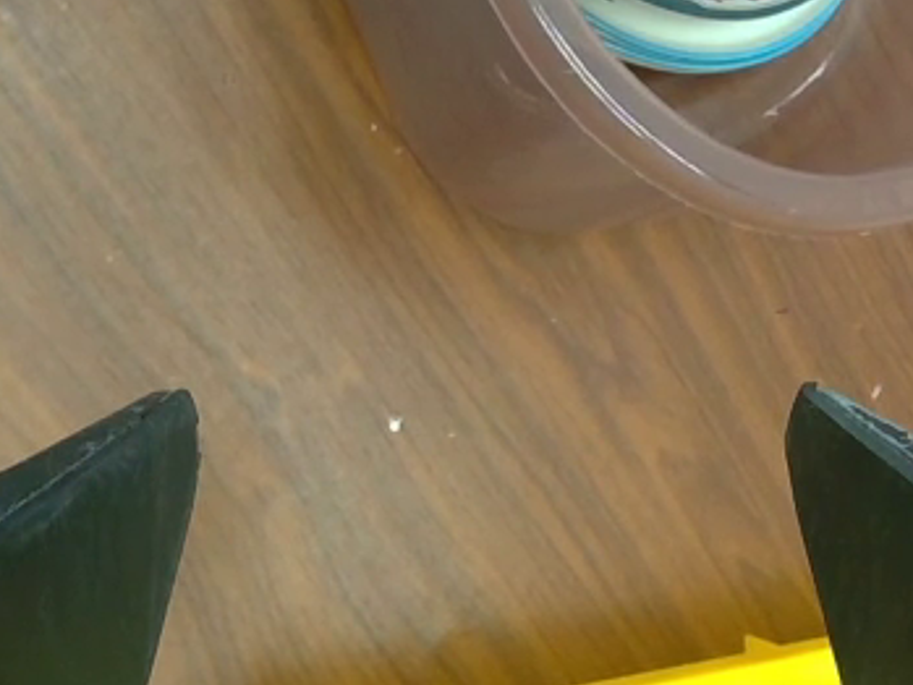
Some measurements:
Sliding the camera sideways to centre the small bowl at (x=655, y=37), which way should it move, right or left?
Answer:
Right.
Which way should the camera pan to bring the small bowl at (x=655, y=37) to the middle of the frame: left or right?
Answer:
Right.
